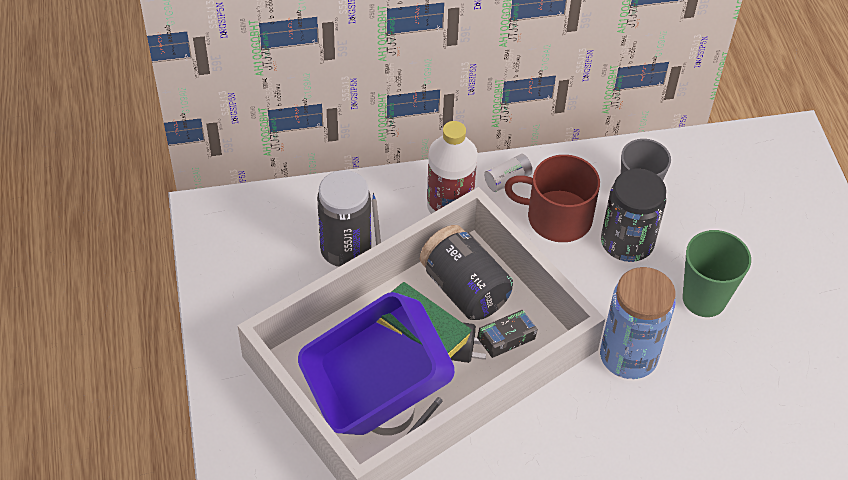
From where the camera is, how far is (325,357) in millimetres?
1744

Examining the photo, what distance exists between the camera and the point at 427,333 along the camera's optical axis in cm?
166.0

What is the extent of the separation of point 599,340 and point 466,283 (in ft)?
0.612

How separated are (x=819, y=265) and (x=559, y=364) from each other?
41.2 cm

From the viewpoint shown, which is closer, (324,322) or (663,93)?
(324,322)

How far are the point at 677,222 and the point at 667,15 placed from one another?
0.518 m

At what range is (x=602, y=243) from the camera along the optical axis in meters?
1.899

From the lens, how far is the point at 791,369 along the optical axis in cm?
179.7

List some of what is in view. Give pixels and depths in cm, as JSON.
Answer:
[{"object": "cup", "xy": [715, 264], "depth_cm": 184.5}, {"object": "bottle", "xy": [450, 167], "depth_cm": 183.6}]

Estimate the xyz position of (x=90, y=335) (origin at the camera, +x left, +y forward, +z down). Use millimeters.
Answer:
(622, 2594, 178)

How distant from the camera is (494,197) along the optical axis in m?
1.954

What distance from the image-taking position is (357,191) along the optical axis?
1.785 meters

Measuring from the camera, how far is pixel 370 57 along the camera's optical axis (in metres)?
2.265

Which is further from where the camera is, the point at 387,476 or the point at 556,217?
the point at 556,217

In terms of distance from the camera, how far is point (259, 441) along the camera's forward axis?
5.636 ft

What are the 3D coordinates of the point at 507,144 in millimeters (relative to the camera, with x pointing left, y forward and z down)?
(-151, 2510, -172)

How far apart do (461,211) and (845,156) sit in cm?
133.6

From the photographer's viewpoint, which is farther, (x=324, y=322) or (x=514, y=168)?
(x=514, y=168)
